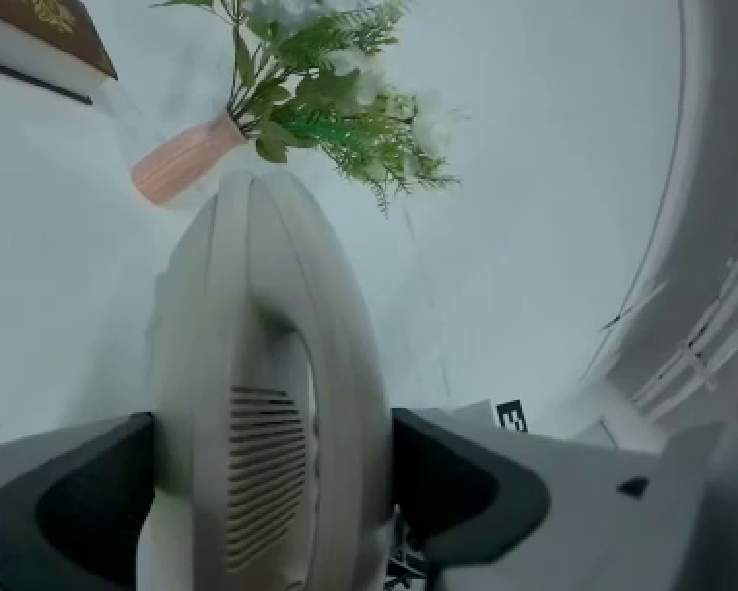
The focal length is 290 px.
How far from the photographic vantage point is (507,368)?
4.495ft

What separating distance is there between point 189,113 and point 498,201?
2.071 ft

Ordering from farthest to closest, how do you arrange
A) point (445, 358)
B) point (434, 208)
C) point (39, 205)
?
point (445, 358), point (434, 208), point (39, 205)

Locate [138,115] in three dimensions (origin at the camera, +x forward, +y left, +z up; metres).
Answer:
(0.269, 0.296, 0.248)

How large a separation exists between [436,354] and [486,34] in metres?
0.880

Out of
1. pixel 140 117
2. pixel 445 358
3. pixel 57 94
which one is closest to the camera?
pixel 57 94

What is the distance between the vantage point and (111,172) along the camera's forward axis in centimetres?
19.8

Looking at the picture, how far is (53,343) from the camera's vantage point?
107mm

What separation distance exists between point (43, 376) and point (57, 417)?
0.025m

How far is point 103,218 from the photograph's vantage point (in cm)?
17.6

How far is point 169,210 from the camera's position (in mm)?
281

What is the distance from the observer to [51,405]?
94mm

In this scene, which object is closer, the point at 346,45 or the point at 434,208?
the point at 346,45

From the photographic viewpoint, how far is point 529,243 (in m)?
0.792

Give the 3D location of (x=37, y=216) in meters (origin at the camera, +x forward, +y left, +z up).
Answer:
(0.111, 0.219, 0.051)

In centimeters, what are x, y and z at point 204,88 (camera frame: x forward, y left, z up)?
(29.9, 20.7, 28.8)

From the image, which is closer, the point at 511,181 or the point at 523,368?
the point at 511,181

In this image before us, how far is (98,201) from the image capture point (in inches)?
6.81

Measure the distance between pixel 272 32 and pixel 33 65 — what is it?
0.217m

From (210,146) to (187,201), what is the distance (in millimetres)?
132

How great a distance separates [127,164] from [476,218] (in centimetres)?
66.0

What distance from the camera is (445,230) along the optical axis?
2.132 feet

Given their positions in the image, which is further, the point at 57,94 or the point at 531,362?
the point at 531,362
